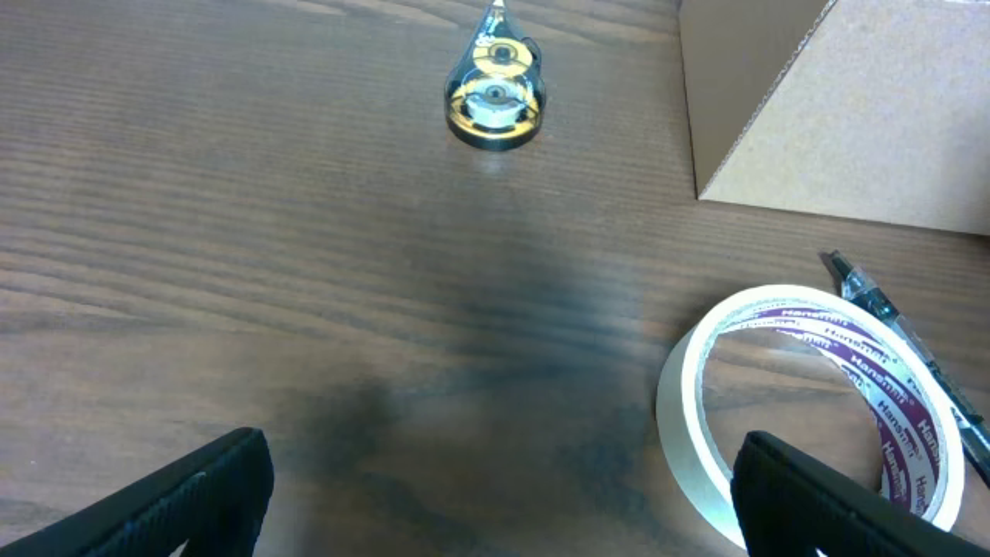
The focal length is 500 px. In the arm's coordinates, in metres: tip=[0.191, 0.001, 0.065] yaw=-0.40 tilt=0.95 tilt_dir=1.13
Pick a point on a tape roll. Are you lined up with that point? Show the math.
Tape roll: pixel (795, 310)
Spot straight below the gripper: (479, 495)
Error right in the picture ≈ 0.113 m
Error up in the picture ≈ 0.062 m
Picture right, in the arm's axes = (cos(yaw), sin(yaw)) = (cos(-0.40), sin(-0.40)) = (0.921, -0.389)
Picture up, in the arm's axes = (-sin(yaw), cos(yaw)) = (0.389, 0.921)
Move = error right × picture right + error up × picture up = 0.113 × (0.921, -0.389) + 0.062 × (0.389, 0.921) = (0.128, 0.013) m
New position = tip + move = (0.191, 0.001) + (0.128, 0.013) = (0.319, 0.014) m
Length of the move = √(0.128² + 0.013²) = 0.129 m
Lined up (within 0.02 m)? 0.129 ≥ 0.02, so no
